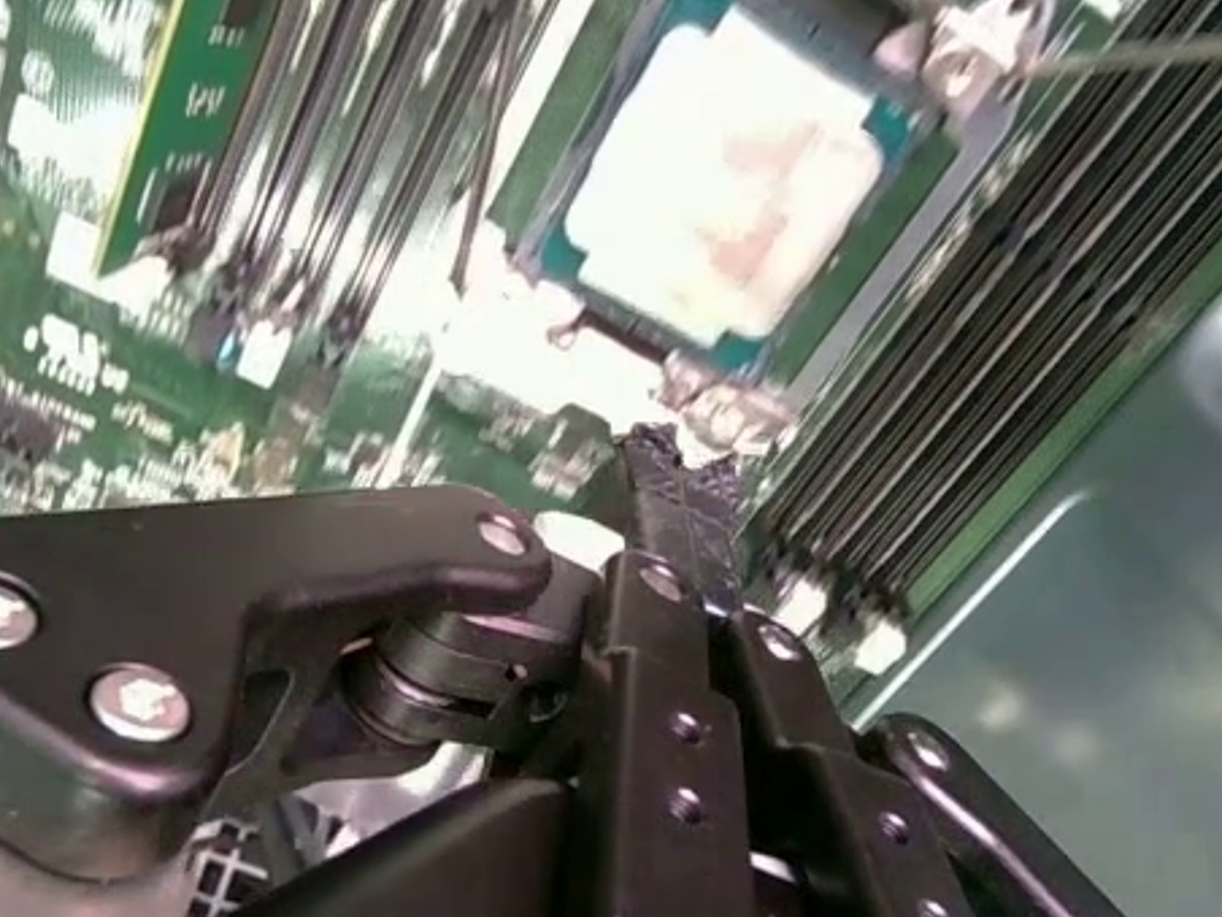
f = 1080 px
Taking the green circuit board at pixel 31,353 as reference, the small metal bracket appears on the right side in the photo.
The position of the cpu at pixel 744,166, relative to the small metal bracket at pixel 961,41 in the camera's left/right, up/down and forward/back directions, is 3.3 cm to the left, 1.7 cm down and 0.8 cm forward.
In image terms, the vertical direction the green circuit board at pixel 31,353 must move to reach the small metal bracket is up.
